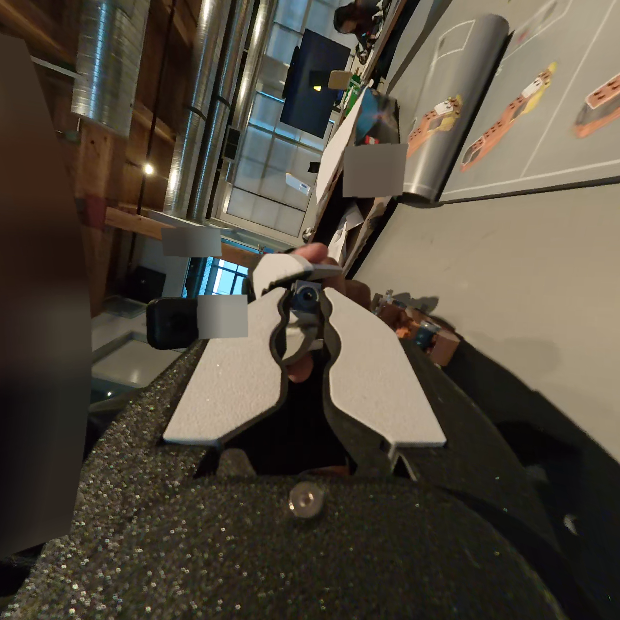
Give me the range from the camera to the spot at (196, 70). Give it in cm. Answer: ~381.7 cm
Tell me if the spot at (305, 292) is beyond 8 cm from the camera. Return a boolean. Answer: True
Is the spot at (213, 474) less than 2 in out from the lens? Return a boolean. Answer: False
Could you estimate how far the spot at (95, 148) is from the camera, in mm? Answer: ~2683 mm
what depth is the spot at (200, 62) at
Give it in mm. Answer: ~3779 mm
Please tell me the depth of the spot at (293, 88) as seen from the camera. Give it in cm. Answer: ~485.2 cm
